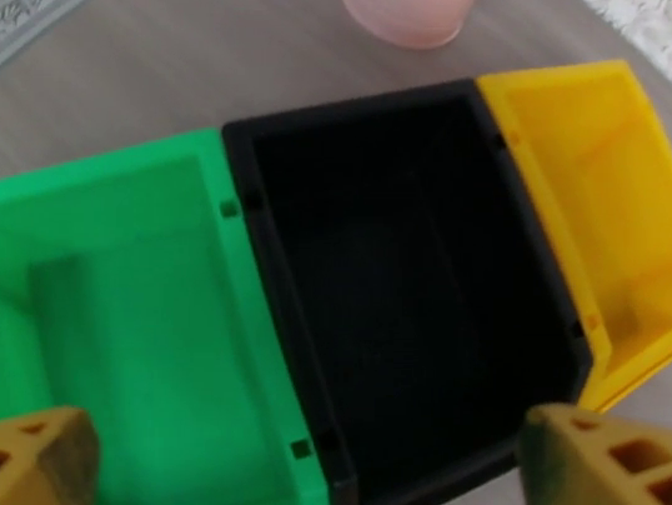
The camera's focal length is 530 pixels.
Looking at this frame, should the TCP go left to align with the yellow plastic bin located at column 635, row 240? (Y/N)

N

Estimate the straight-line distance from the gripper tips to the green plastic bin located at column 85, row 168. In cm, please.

Looks like 14.8 centimeters.

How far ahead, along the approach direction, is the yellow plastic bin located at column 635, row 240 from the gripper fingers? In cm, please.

Close to 16.9 centimeters.

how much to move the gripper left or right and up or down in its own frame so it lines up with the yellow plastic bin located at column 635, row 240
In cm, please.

Shift 20.8 centimeters to the right and 6.7 centimeters down.

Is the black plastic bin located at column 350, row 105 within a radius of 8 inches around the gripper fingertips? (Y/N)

Y

